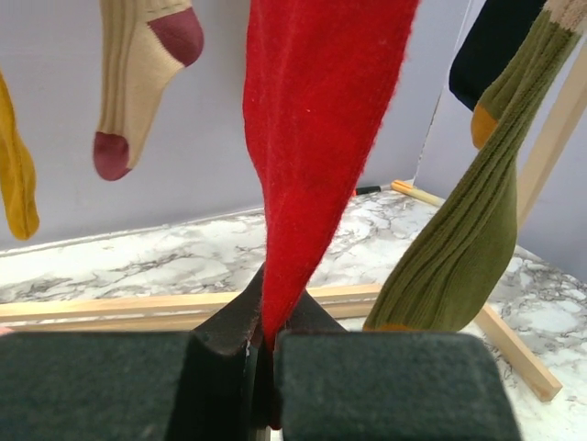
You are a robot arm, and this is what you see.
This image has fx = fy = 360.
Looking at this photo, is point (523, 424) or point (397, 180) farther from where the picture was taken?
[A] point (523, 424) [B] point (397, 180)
B
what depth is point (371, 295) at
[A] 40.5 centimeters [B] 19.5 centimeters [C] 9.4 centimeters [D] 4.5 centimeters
A
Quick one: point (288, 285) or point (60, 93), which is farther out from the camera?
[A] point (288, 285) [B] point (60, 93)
B
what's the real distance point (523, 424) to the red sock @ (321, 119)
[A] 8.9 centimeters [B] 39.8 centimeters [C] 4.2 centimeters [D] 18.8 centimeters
B
